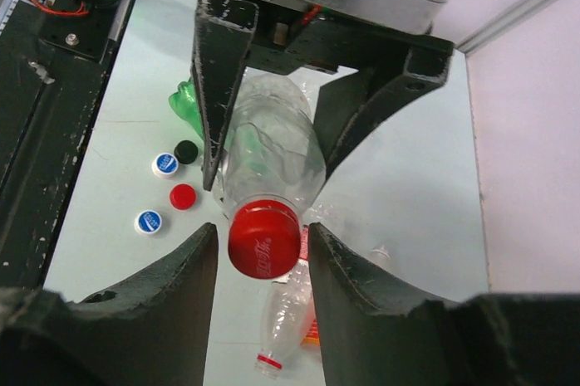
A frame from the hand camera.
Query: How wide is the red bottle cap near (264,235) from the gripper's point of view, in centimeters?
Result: 2.8 cm
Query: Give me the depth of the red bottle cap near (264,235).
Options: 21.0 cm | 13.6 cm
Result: 13.6 cm
